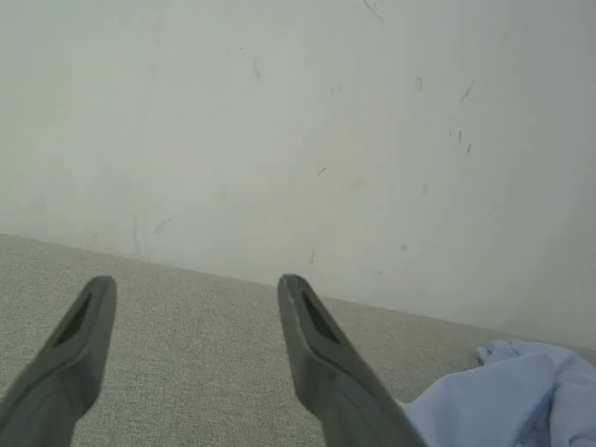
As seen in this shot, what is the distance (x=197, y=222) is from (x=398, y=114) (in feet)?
0.99

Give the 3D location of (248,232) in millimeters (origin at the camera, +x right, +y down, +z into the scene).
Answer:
(-73, 13, 609)

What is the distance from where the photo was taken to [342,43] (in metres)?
0.53

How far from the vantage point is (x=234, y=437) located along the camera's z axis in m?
0.26

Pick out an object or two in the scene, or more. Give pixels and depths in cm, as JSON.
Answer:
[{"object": "garment", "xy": [561, 443], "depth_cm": 25.8}]

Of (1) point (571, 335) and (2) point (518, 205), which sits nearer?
(2) point (518, 205)

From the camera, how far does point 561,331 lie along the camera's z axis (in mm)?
766

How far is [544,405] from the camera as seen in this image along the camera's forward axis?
0.960 feet

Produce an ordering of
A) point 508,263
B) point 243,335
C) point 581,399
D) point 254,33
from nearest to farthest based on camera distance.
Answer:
point 581,399 → point 243,335 → point 254,33 → point 508,263

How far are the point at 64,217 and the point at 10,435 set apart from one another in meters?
0.58

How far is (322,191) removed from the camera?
0.60 meters

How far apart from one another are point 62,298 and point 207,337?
0.13 meters

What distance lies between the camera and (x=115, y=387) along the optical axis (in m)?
0.26

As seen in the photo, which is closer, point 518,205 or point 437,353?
point 437,353

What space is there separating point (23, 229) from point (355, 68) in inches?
20.06

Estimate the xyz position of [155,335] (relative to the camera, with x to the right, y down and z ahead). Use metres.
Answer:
(-0.114, 0.091, 0.323)

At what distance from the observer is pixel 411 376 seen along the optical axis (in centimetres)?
38.5

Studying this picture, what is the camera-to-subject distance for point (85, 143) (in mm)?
520
